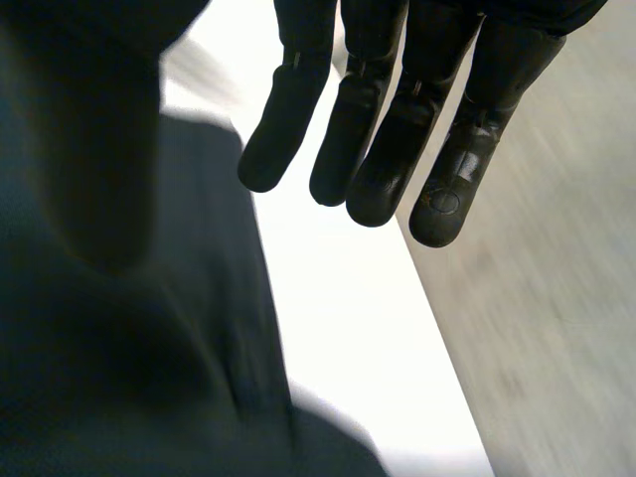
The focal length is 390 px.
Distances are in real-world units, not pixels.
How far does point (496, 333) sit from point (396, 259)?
0.606ft

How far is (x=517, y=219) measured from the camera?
1.982ft

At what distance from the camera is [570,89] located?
596mm

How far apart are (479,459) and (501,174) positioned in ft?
1.401

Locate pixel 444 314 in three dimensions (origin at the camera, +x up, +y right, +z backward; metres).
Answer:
(-0.130, 0.213, -0.639)

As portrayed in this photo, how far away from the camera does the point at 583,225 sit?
21.50 inches

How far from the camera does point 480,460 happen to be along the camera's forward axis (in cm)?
53.3

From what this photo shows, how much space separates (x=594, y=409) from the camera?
49.3 centimetres

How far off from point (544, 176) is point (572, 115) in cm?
10.0

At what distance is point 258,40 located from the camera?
0.601 m

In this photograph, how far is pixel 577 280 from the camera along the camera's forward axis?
536 mm

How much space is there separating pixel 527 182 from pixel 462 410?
359 mm

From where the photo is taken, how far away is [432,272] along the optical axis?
2.191 ft

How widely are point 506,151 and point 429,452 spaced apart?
46.7 centimetres

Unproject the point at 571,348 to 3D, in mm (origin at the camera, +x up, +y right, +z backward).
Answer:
(-152, 347, -522)

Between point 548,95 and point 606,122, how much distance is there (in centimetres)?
9.7

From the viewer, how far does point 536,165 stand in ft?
1.980

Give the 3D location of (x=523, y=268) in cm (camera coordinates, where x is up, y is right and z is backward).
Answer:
(-5.0, 31.2, -58.2)
